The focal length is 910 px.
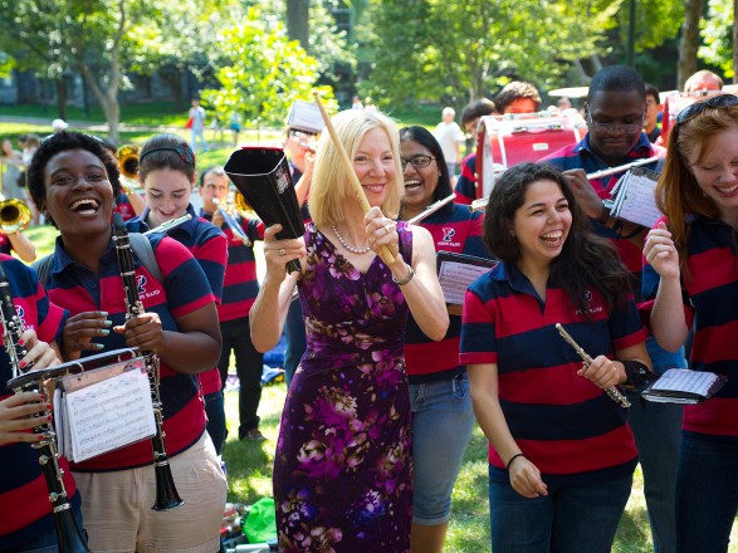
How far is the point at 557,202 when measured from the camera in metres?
3.41

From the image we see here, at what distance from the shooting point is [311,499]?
338 centimetres

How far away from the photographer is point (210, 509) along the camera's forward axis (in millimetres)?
3341

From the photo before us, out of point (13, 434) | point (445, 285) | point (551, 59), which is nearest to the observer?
point (13, 434)

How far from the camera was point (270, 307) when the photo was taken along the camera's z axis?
3311 millimetres

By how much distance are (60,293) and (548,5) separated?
1106 inches

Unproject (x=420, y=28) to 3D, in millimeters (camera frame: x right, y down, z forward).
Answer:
(1732, -8344, 30524)

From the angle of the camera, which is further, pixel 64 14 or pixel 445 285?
pixel 64 14

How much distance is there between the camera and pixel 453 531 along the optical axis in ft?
17.2

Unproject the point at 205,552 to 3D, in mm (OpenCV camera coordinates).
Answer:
(-600, 1014, 3333)

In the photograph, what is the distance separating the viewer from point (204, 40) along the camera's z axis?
40.4m

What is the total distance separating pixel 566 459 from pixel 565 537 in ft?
1.04

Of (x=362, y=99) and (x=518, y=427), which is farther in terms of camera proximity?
(x=362, y=99)

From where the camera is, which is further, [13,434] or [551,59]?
[551,59]

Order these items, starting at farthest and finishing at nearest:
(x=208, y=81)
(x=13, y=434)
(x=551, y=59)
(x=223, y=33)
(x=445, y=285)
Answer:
(x=208, y=81)
(x=551, y=59)
(x=223, y=33)
(x=445, y=285)
(x=13, y=434)

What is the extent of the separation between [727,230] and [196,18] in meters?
34.2

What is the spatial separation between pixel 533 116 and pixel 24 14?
3167 cm

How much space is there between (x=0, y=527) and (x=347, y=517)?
1.23 m

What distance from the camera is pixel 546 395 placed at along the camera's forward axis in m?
3.23

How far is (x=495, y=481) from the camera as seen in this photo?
3338 mm

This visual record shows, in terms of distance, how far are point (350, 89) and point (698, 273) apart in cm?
4570

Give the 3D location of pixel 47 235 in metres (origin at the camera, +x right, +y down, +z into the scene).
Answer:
(-6.35, -0.81, 17.89)

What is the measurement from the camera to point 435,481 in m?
4.07
